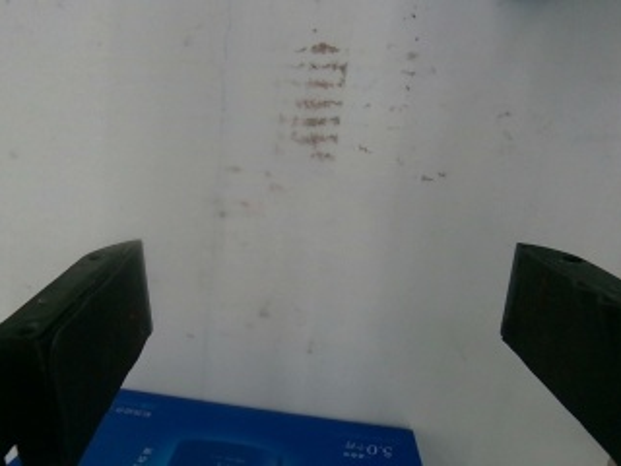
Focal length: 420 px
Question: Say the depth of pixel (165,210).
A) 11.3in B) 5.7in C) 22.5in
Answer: A)

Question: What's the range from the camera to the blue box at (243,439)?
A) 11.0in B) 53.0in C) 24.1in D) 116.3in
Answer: A)

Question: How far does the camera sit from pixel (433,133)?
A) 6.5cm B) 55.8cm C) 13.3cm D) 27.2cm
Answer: D)

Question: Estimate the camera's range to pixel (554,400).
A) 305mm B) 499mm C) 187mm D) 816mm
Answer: A)

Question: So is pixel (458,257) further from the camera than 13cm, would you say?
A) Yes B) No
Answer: A)

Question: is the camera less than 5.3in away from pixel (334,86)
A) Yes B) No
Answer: B)

